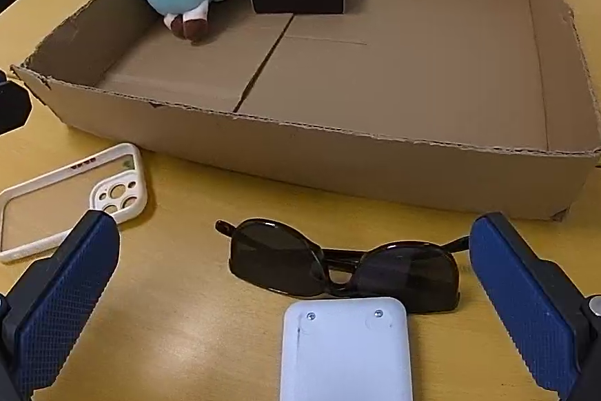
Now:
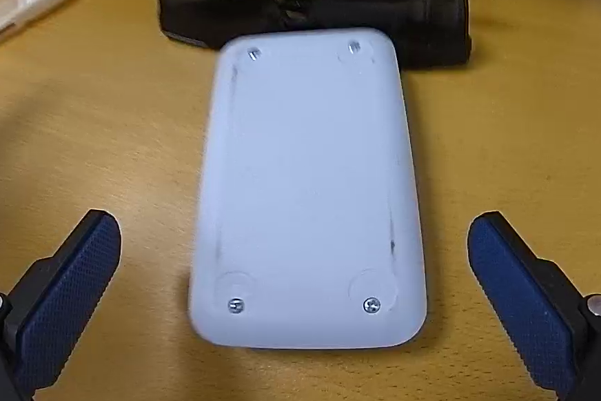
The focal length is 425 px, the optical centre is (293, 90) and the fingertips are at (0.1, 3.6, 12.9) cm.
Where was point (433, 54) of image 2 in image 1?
[431, 305]
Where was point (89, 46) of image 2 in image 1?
[165, 270]
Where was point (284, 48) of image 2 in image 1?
[331, 313]
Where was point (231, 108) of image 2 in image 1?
[298, 356]
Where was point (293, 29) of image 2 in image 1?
[337, 296]
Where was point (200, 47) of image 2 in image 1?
[263, 291]
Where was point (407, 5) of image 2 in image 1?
[414, 272]
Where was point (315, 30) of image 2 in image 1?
[351, 298]
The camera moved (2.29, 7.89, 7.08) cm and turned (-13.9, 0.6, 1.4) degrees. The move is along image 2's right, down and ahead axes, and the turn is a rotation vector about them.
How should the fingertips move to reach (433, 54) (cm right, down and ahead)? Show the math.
In image 1: (431, 305)
Lens distortion: too large to triangulate
Estimated depth ≈ 15.9 cm
Right of the camera ≈ 5.5 cm
Down from the camera ≈ -1.4 cm
From the fingertips = (right, down, depth) - fingertips = (5.5, -1.4, 15.9) - (0.1, 3.6, 12.9) = (5.4, -5.0, 3.0) cm
If I closed now, would that point be between the fingertips? no
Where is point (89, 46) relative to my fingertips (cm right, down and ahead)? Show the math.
In image 1: (165, 270)
Lens distortion: too large to triangulate
Estimated depth ≈ 20.5 cm
Right of the camera ≈ -10.8 cm
Down from the camera ≈ -2.3 cm
From the fingertips = (right, down, depth) - fingertips = (-10.8, -2.3, 20.5) - (0.1, 3.6, 12.9) = (-10.9, -5.9, 7.6) cm
If I closed now, would that point be between the fingertips? no
